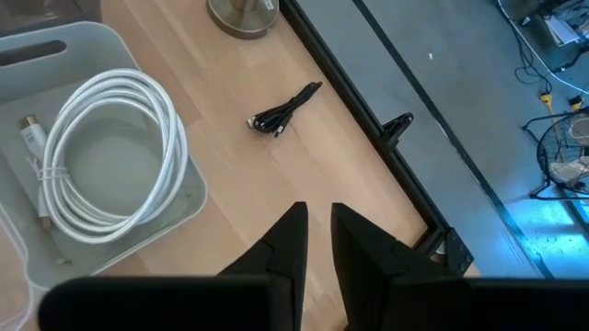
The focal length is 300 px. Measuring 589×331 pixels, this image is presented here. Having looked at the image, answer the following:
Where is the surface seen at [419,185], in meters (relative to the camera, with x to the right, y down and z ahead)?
(0.189, 0.031, 0.449)

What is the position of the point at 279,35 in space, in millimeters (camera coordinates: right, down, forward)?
(-20, -187, 434)

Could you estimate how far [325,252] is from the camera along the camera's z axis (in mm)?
384

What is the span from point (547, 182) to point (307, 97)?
8.007 ft

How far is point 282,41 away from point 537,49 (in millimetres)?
2990

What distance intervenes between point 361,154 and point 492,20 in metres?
2.656

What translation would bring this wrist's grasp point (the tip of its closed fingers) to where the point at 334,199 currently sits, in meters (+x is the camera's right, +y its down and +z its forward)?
(0.046, 0.029, 0.299)

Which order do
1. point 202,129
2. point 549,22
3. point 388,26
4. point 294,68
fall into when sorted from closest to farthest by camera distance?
point 202,129
point 294,68
point 388,26
point 549,22

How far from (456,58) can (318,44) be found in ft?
6.615

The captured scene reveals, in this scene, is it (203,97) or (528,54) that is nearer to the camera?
(203,97)

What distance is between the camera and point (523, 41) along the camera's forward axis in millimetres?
2446

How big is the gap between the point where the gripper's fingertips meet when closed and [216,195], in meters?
0.259

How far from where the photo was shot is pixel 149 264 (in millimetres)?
304

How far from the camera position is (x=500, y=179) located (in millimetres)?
1929

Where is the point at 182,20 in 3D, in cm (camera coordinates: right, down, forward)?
(-14.1, -18.4, 38.1)

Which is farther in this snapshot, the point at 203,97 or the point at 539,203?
the point at 539,203

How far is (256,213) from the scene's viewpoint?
0.361m

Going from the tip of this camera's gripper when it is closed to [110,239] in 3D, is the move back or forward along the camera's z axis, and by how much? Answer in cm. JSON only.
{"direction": "forward", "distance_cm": 13.4}

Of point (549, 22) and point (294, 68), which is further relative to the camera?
point (549, 22)

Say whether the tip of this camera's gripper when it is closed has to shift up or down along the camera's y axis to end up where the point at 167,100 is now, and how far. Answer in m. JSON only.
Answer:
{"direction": "up", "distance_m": 0.071}

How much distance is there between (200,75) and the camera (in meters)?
0.374

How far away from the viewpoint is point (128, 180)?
31.0 cm

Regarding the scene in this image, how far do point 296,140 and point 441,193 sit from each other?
5.078 ft

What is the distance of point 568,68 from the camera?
99.50 inches

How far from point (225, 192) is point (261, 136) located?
0.086 m

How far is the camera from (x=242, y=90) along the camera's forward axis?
1.284 feet

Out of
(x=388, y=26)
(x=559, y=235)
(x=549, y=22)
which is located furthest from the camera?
(x=549, y=22)
